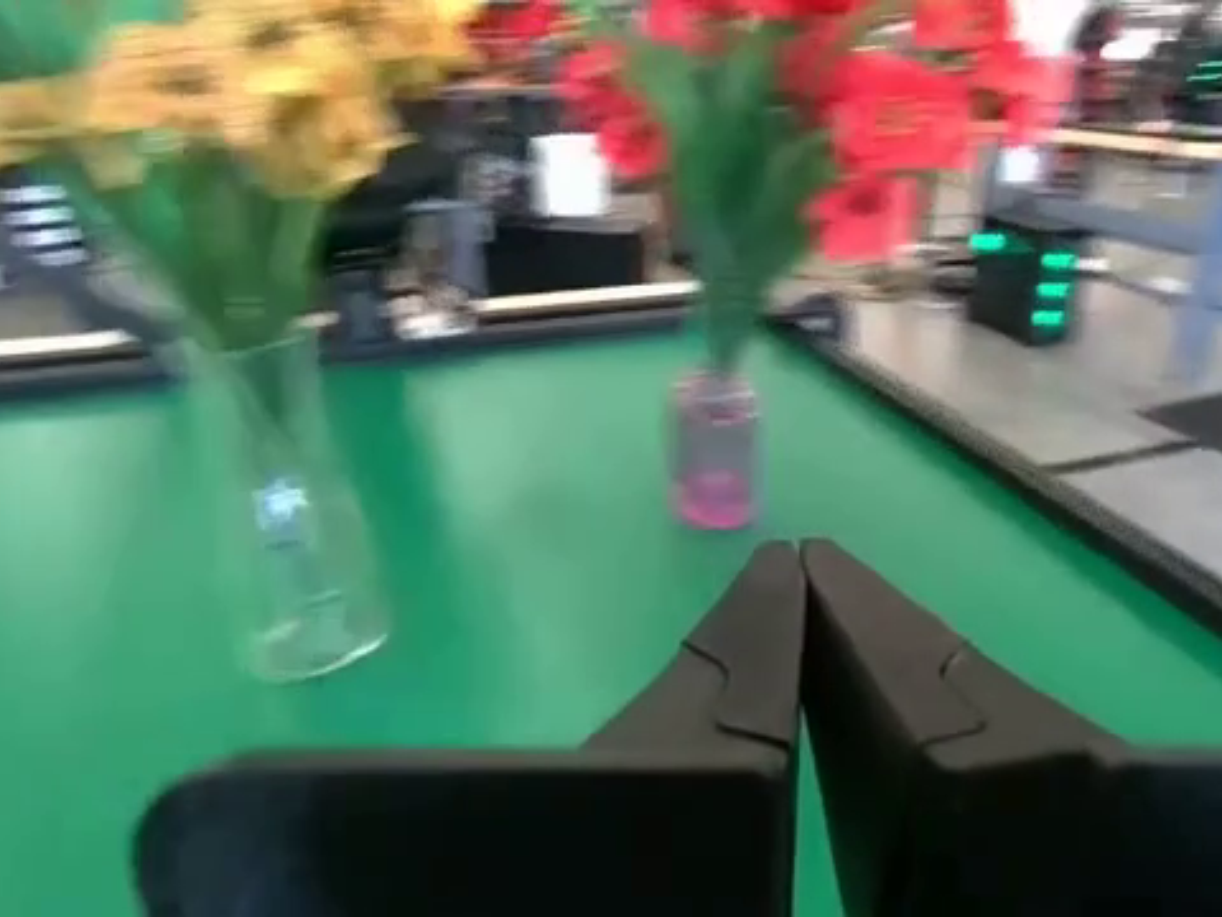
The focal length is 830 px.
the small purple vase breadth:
1.7 in
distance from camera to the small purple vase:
16.8 in
